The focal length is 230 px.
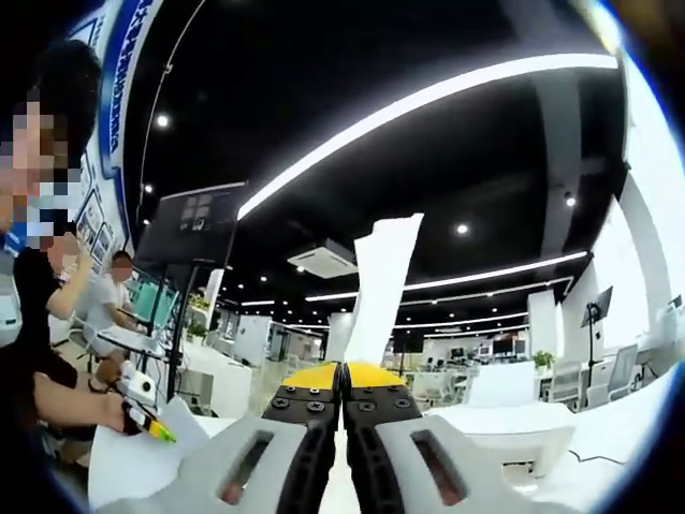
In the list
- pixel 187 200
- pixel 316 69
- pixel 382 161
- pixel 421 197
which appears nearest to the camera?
pixel 187 200

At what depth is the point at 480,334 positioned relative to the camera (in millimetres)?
4945

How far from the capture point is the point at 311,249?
3.354 meters

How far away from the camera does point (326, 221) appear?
3258mm

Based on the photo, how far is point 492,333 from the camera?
479.3cm

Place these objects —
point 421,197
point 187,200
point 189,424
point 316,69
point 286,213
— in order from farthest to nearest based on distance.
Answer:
1. point 286,213
2. point 421,197
3. point 316,69
4. point 187,200
5. point 189,424

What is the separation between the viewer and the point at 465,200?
8.205 feet

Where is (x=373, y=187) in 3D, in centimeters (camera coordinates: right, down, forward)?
(36.4, -83.2, 259.0)

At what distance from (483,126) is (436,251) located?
7.486 feet

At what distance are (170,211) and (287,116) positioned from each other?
1651 millimetres

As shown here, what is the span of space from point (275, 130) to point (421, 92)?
5.198ft

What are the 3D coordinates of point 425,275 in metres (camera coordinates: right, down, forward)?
(1.632, 0.354, 4.226)

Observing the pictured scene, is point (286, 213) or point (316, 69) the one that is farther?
point (286, 213)

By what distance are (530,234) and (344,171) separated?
3.106 meters

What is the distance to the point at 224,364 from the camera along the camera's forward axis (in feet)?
5.668

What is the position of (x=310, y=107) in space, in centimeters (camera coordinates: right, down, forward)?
(-30.5, -145.3, 183.9)

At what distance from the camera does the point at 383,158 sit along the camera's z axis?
2.214 m

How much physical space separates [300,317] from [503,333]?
5490 mm

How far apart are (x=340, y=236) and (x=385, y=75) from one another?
8.037 ft

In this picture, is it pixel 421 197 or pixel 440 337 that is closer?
pixel 421 197

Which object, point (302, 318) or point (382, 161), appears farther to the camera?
point (302, 318)

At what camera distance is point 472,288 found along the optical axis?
4506 mm

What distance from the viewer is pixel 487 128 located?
1.602 meters
